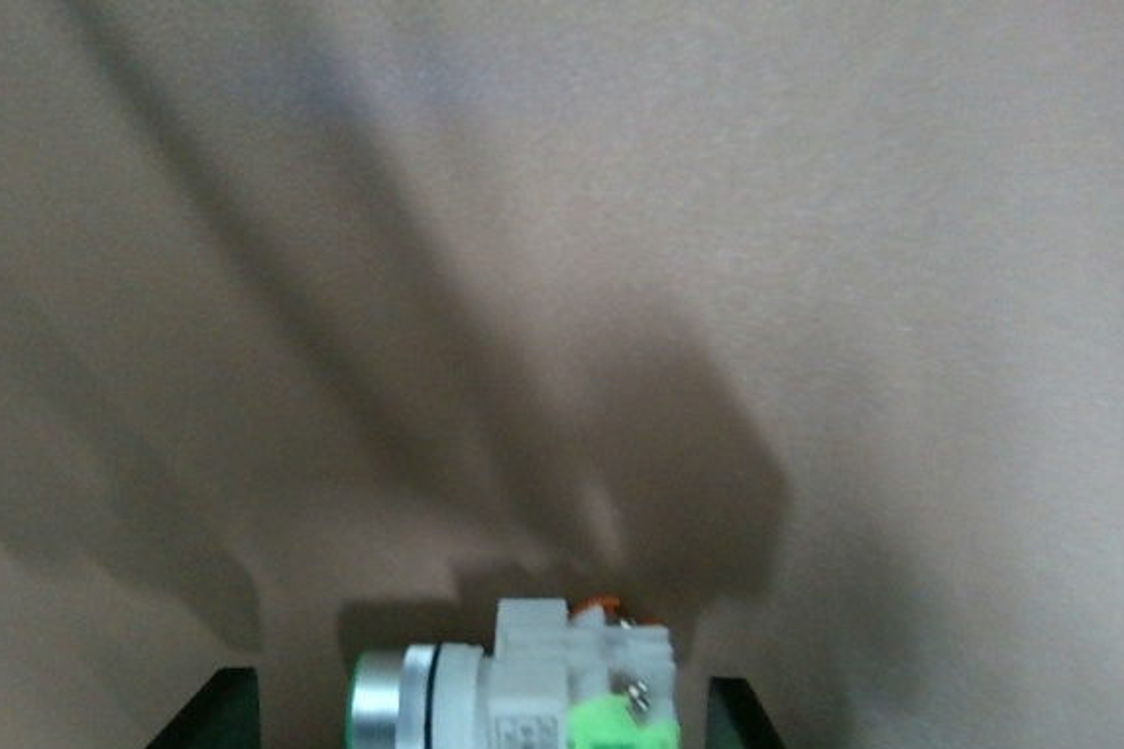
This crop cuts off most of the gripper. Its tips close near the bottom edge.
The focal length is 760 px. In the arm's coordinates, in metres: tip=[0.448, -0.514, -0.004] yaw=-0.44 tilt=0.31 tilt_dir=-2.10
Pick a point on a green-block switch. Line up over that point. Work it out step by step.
Green-block switch: pixel (515, 744)
Going straight down, the gripper lands at: (485, 721)
Gap right in the image ≈ 0.008 m
Gap up in the image ≈ 0.017 m (measured parallel to the ground, though from here the point appears below the landing spot)
Image right, in the arm's axes = (cos(yaw), sin(yaw)) = (cos(-0.44), sin(-0.44)) = (0.905, -0.426)
Image up, in the arm's axes = (-sin(yaw), cos(yaw)) = (0.426, 0.905)
Move = gap right × image right + gap up × image up = 0.008 × (0.905, -0.426) + 0.017 × (0.426, 0.905) = (0.014, 0.012) m
New position = tip + move = (0.448, -0.514) + (0.014, 0.012) = (0.462, -0.502) m
Length of the move = √(0.014² + 0.012²) = 0.018 m
Lined up to begin with (within 0.02 m)? 0.018 < 0.02, so yes
